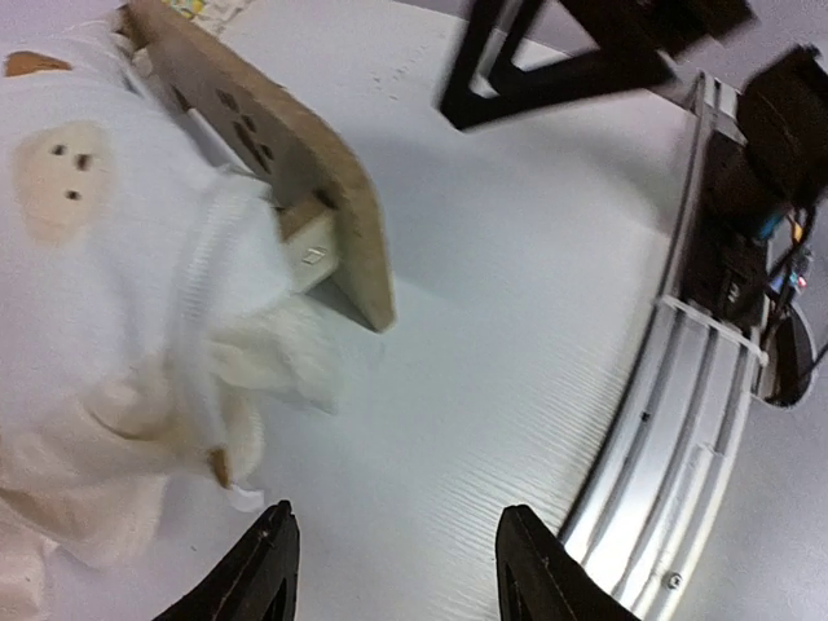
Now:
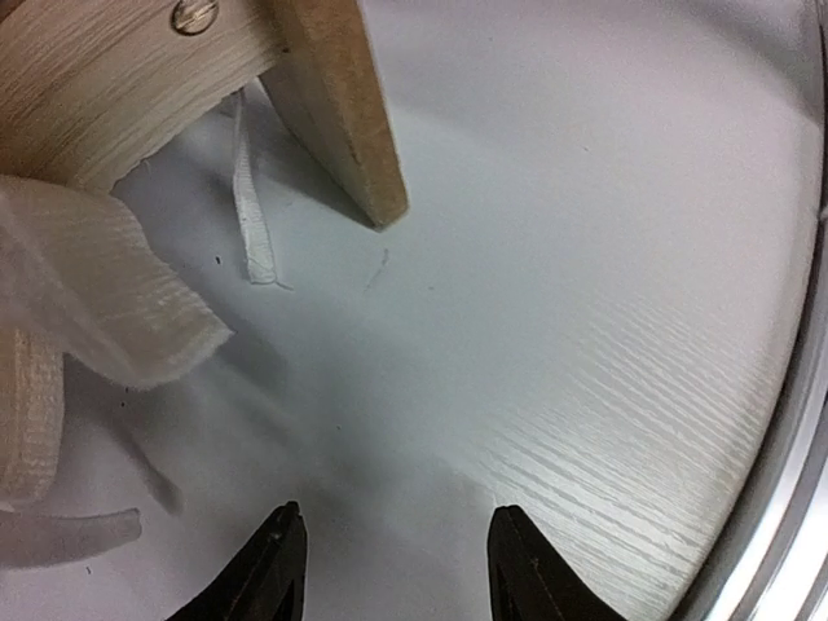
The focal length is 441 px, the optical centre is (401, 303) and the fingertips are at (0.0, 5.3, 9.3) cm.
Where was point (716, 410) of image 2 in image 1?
[570, 426]
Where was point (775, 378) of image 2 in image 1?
[611, 406]
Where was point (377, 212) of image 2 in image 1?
[377, 323]
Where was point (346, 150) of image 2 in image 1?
[366, 292]
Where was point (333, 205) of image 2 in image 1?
[353, 318]
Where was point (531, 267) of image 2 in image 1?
[463, 352]
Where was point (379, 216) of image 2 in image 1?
[379, 326]
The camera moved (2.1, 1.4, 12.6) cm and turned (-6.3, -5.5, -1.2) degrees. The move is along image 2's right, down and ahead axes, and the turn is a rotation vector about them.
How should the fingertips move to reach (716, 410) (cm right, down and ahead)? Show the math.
Same point in image 1: (570, 426)
Lens distortion: too large to triangulate
Estimated depth ≈ 11.8 cm
Right of the camera ≈ 10.5 cm
Down from the camera ≈ 3.6 cm
Offset = (right, down, depth) - fingertips = (10.5, 3.6, 11.8) - (0.0, 5.3, 9.3) = (10.5, -1.7, 2.5) cm
Between the fingers? no
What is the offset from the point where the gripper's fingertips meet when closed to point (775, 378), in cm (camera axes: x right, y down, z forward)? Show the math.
Same point in image 1: (611, 406)
Lens distortion: too large to triangulate
Estimated depth ≈ 11.6 cm
Right of the camera ≈ 13.3 cm
Down from the camera ≈ 2.7 cm
Offset = (right, down, depth) - fingertips = (13.3, 2.7, 11.6) - (0.0, 5.3, 9.3) = (13.3, -2.6, 2.3) cm
Between the fingers? no
